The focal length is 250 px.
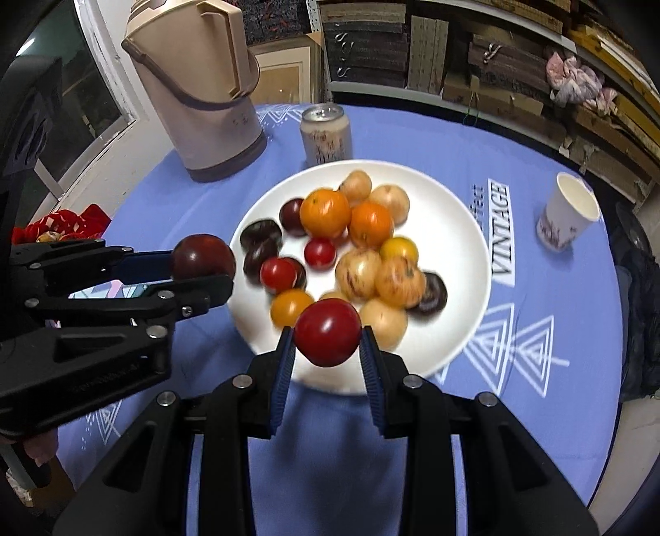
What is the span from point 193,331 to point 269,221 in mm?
146

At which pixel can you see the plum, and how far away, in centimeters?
(203, 258), 12.7 centimeters

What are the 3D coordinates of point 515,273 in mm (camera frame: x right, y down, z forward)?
(213, 3, 227)

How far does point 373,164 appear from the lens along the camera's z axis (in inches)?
11.34

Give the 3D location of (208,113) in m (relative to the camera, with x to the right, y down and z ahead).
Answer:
(-0.165, -0.223, 0.277)

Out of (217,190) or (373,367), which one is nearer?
(373,367)

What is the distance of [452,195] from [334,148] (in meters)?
0.154

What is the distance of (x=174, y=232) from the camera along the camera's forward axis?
1.077 ft

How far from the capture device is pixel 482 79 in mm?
685

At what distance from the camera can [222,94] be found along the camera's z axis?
272mm

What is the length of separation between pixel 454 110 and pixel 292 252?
1142mm

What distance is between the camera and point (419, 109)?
998 mm

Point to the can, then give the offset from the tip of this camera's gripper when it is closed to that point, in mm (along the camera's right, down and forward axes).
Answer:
(326,132), offset (0, -203, 143)

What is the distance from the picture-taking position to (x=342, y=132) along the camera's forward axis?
0.277 metres

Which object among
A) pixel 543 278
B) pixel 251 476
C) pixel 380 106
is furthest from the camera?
pixel 380 106

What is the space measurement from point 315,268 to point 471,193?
234mm

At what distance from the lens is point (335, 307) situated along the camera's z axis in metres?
0.115

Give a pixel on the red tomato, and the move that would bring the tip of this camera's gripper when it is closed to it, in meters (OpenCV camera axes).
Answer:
[328, 332], offset (0.000, -0.010, -0.020)

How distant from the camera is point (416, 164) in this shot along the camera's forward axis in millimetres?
327

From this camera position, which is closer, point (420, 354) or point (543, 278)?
point (420, 354)
